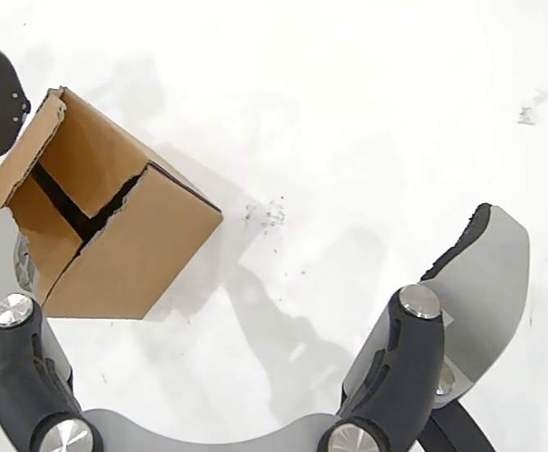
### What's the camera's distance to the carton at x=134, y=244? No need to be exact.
About 19 centimeters from the camera.

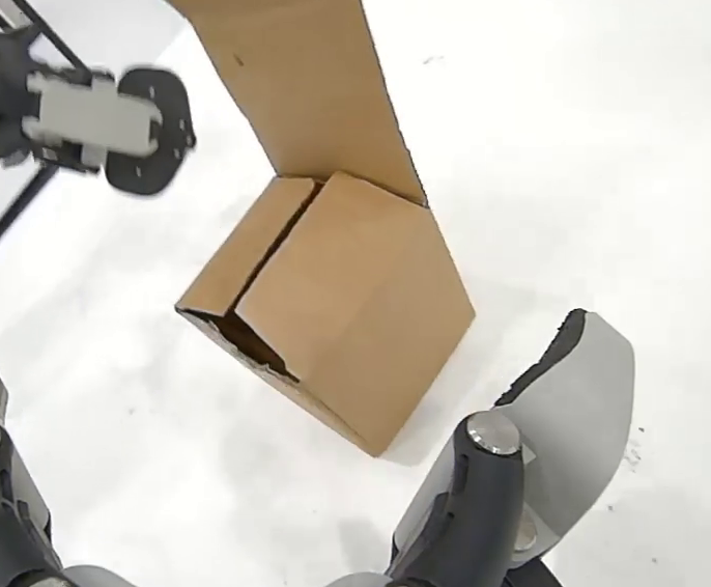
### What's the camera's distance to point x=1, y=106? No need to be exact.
About 16 centimeters from the camera.

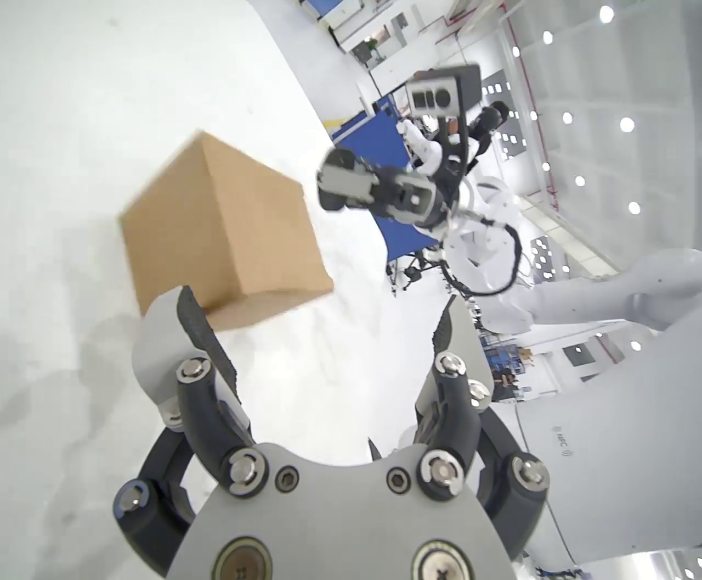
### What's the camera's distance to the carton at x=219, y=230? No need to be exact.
About 11 centimeters from the camera.

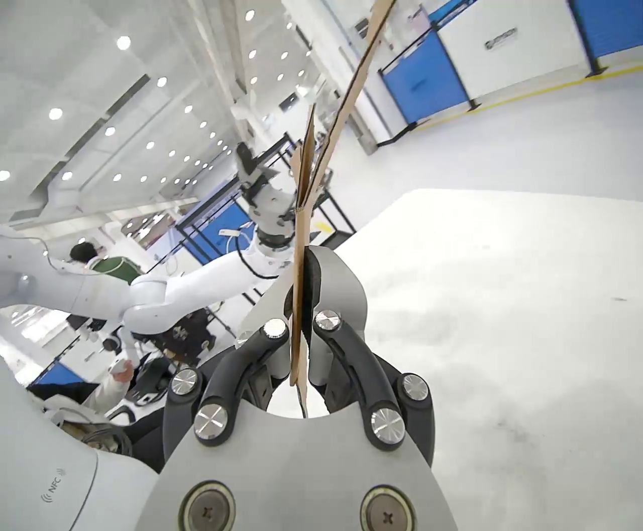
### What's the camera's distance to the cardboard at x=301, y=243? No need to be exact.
About 11 centimeters from the camera.

